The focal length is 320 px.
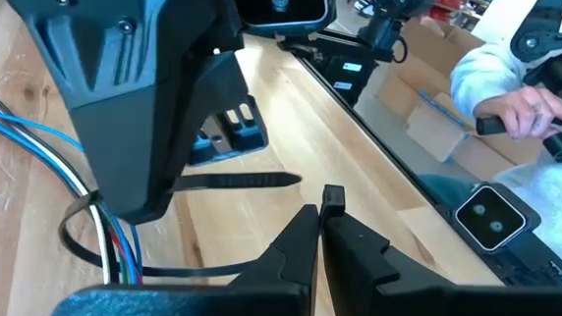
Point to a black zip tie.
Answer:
(79,239)

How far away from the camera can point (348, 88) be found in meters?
0.679

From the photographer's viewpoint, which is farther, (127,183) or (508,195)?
(508,195)

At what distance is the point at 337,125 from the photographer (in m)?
0.377

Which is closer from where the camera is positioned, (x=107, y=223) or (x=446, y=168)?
(x=107, y=223)

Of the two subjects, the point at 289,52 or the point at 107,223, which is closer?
the point at 107,223

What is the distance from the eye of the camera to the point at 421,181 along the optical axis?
13.35 inches

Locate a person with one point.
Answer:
(521, 90)

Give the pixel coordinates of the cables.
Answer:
[118, 247]

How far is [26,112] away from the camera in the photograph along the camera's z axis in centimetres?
23.0

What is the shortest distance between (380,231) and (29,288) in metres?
0.226

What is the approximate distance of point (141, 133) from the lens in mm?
91

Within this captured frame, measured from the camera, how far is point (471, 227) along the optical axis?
10.68 inches

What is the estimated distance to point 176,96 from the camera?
0.348 ft

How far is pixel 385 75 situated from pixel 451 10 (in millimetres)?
1296

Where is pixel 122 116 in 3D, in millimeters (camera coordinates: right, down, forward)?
(-46, -12, 93)

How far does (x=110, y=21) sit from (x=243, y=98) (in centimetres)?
7.1

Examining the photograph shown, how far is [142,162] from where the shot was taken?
8.9 centimetres

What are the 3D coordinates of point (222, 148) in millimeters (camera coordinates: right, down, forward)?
(-35, -6, 195)

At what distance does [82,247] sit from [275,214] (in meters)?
0.121
